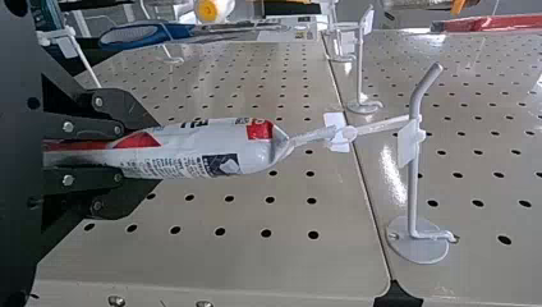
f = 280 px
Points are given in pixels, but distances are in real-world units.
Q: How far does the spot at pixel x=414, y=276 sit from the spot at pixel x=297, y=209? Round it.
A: About 10 centimetres.
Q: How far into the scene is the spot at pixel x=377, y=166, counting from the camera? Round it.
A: About 28 centimetres.
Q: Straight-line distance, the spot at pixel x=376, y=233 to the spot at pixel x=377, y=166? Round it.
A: About 8 centimetres.
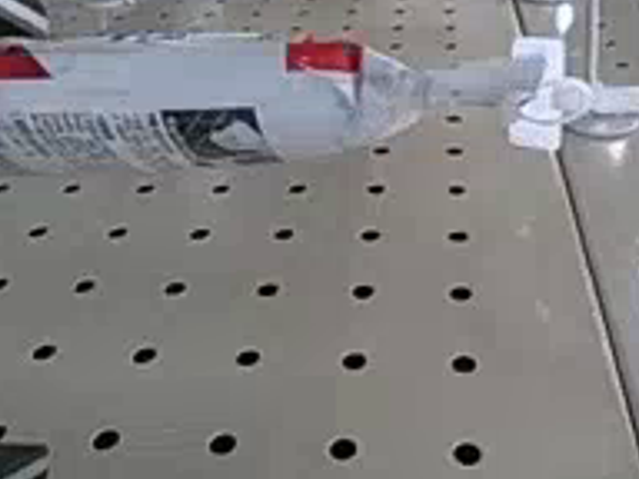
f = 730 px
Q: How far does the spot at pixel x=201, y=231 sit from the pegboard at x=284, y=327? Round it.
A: About 8 centimetres.
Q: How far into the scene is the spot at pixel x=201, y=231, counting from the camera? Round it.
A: About 33 centimetres.
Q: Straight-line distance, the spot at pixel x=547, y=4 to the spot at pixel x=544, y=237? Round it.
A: About 30 centimetres.
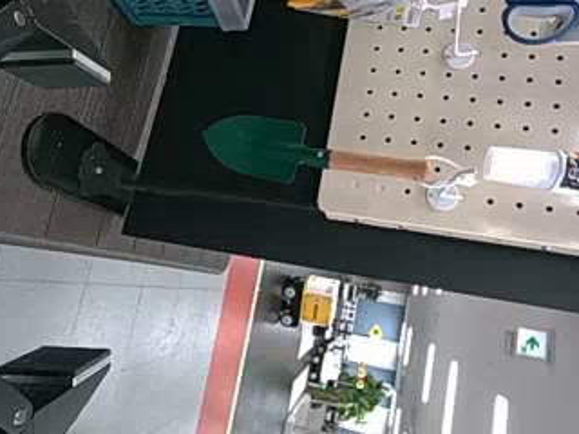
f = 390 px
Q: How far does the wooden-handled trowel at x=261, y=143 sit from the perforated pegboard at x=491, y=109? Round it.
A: About 27 centimetres.
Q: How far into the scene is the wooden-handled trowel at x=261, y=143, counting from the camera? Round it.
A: About 39 centimetres.
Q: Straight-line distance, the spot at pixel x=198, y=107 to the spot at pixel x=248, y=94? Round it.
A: About 8 centimetres.
